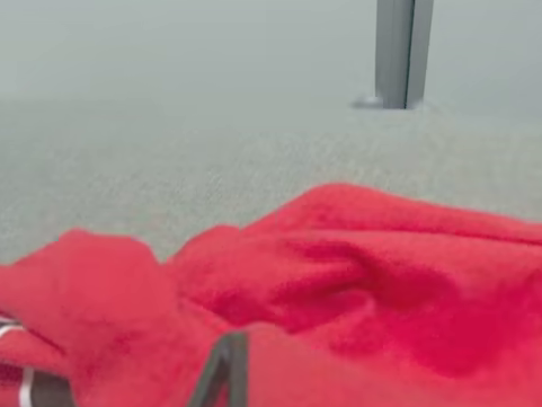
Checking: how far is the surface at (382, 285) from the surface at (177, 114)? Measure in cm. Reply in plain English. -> The surface at (177, 114) lies at a distance from the surface at (382, 285) of about 26cm.
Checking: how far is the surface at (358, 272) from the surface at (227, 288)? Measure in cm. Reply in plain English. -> The surface at (227, 288) lies at a distance from the surface at (358, 272) of about 4cm.
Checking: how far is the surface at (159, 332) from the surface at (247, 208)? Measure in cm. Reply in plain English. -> The surface at (247, 208) lies at a distance from the surface at (159, 332) of about 14cm.
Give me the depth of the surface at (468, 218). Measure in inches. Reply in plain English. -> From the lens, the surface at (468, 218) is about 8in away.
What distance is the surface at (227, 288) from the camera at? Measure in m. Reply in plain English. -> The surface at (227, 288) sits 0.16m from the camera.
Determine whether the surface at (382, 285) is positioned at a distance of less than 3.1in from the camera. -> No.
